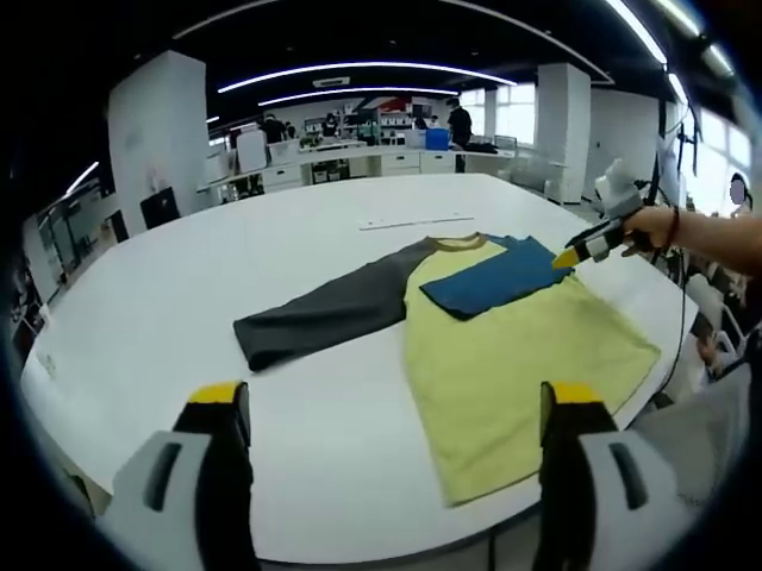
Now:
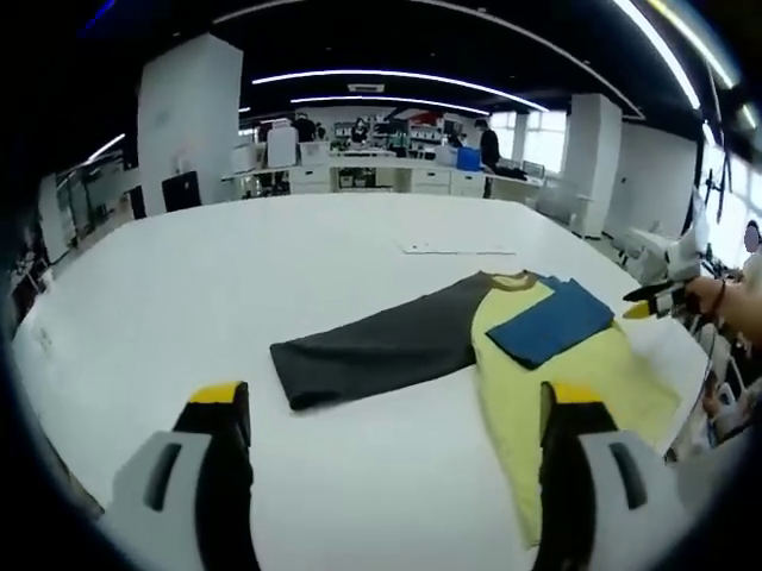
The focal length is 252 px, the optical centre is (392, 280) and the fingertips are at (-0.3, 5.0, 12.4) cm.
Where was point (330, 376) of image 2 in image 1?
[281, 338]
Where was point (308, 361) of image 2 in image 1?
[264, 329]
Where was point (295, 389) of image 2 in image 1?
[252, 352]
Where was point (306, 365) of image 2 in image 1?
[262, 332]
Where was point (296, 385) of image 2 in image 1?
[253, 349]
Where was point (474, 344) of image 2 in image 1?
[406, 299]
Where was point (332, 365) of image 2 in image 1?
[284, 330]
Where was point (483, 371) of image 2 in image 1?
[411, 322]
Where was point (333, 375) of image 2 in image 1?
[284, 337]
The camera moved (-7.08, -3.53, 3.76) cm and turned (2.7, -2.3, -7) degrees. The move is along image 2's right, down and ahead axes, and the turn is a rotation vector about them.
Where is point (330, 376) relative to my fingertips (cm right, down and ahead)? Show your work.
Match in image 1: (281, 338)
Lens distortion: too large to triangulate
Depth ≈ 25.6 cm
Right of the camera ≈ -6.8 cm
Down from the camera ≈ 10.6 cm
Offset = (right, down, depth) - fingertips = (-6.8, 10.6, 25.6) - (-0.3, 5.0, 12.4) = (-6.5, 5.6, 13.2) cm
Between the fingers? no
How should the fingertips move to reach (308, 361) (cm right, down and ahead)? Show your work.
Match in image 1: (264, 329)
Lens distortion: too large to triangulate
Depth ≈ 26.8 cm
Right of the camera ≈ -9.6 cm
Down from the camera ≈ 9.3 cm
Offset = (right, down, depth) - fingertips = (-9.6, 9.3, 26.8) - (-0.3, 5.0, 12.4) = (-9.3, 4.3, 14.4) cm
Between the fingers? no
